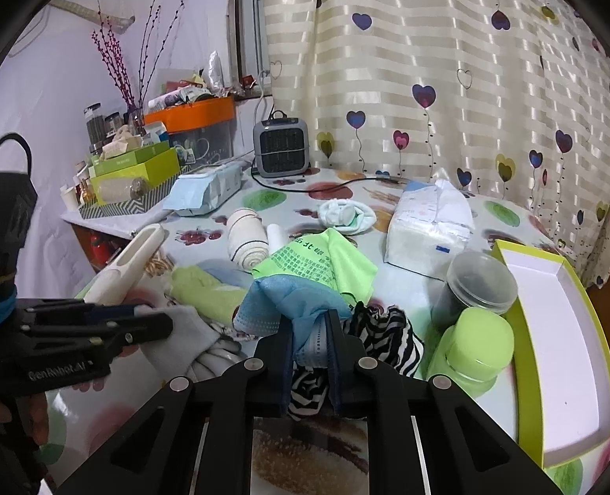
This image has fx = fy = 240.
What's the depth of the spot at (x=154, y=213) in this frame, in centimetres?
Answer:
roughly 44.6 centimetres
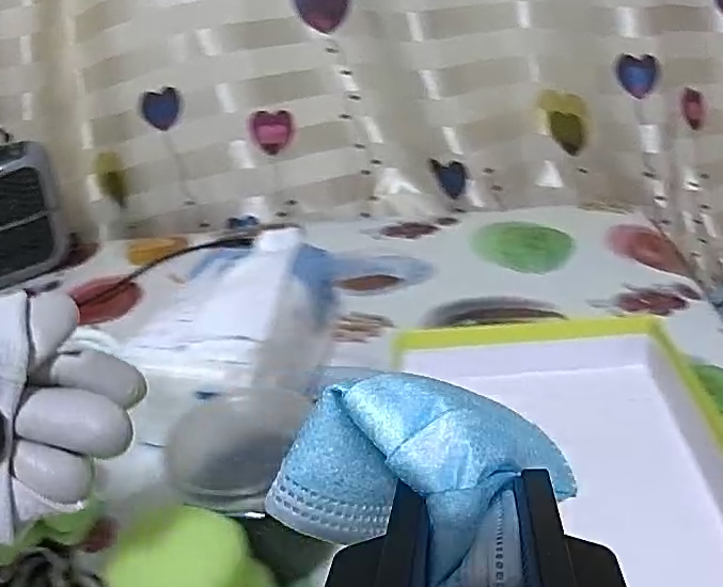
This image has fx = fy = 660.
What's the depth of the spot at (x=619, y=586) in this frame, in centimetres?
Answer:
roughly 8.1 centimetres
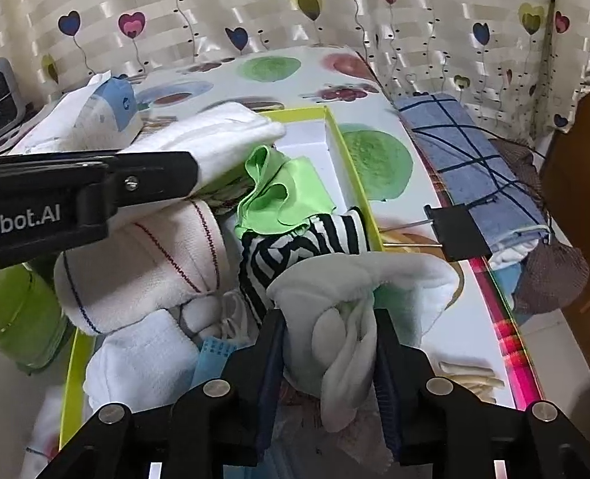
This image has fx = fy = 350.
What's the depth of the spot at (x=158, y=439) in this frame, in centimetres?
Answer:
roughly 6.6 centimetres
